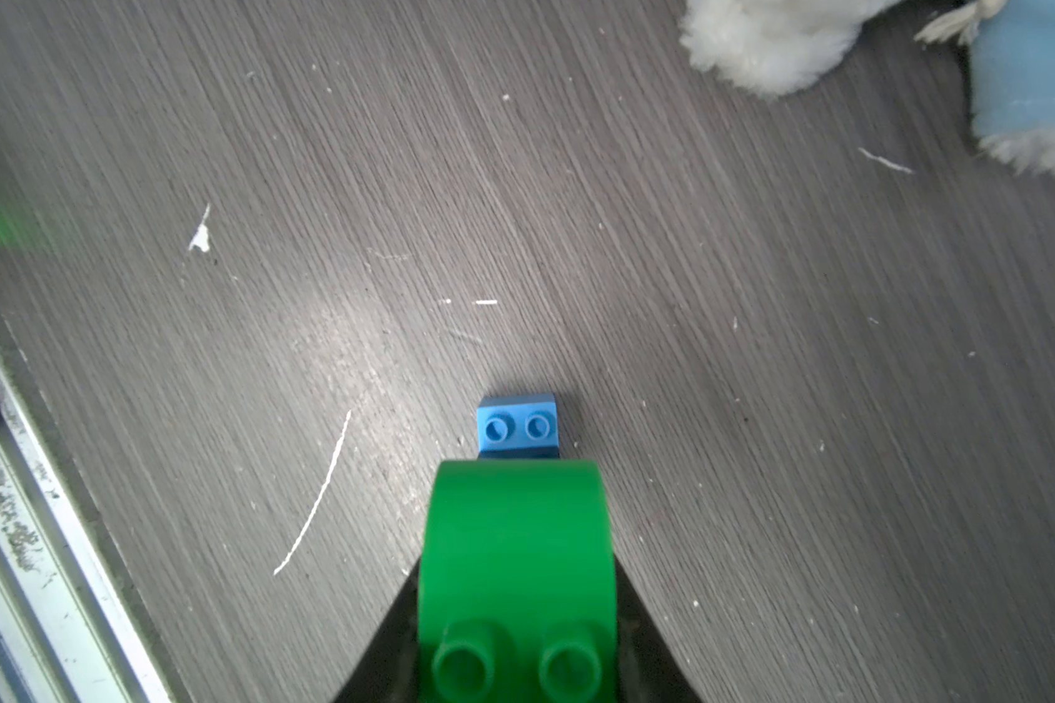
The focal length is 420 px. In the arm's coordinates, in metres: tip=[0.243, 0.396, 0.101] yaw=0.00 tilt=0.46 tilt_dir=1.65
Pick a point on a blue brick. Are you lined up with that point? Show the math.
Blue brick: at (519, 419)
Going straight down, the gripper lands at: (528, 570)
Offset right in the image ~ -0.006 m
Offset up in the image ~ 0.019 m
Image right, in the arm's axes = (cos(yaw), sin(yaw)) = (cos(0.00), sin(0.00)) = (1.000, 0.000)
Image up, in the arm's axes = (-sin(yaw), cos(yaw)) = (0.000, 1.000)
Move = offset right * image right + offset up * image up = -0.006 * (1.000, 0.000) + 0.019 * (0.000, 1.000) = (-0.006, 0.019) m
Target = tip + move = (0.243, 0.396) + (-0.006, 0.019) = (0.237, 0.415) m
Distance to move = sqrt((-0.006)**2 + 0.019**2) = 0.01992 m
Lined up (within 0.02 m)? 0.01992 < 0.02, so yes
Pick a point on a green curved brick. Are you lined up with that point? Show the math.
Green curved brick: at (516, 576)
Going straight down, the gripper lands at: (528, 570)
Offset right in the image ~ -0.001 m
Offset up in the image ~ 0.014 m
Image right, in the arm's axes = (cos(yaw), sin(yaw)) = (cos(0.00), sin(0.00)) = (1.000, 0.000)
Image up, in the arm's axes = (-sin(yaw), cos(yaw)) = (0.000, 1.000)
Move = offset right * image right + offset up * image up = -0.001 * (1.000, 0.000) + 0.014 * (0.000, 1.000) = (-0.001, 0.014) m
Target = tip + move = (0.243, 0.396) + (-0.001, 0.014) = (0.242, 0.410) m
Distance to move = sqrt((-0.001)**2 + 0.014**2) = 0.014 m
Lined up (within 0.02 m)? 0.014 < 0.02, so yes
